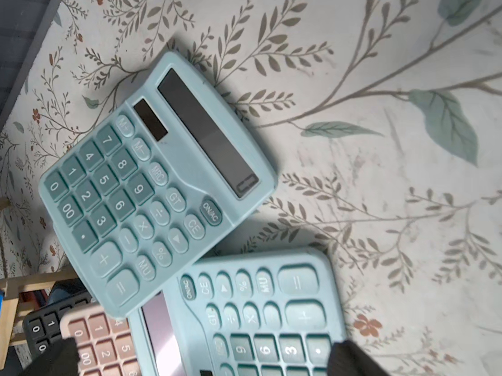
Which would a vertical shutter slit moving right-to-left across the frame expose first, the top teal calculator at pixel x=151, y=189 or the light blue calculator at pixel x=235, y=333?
the light blue calculator
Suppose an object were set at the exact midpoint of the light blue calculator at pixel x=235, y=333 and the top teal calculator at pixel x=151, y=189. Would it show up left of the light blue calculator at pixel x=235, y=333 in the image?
yes
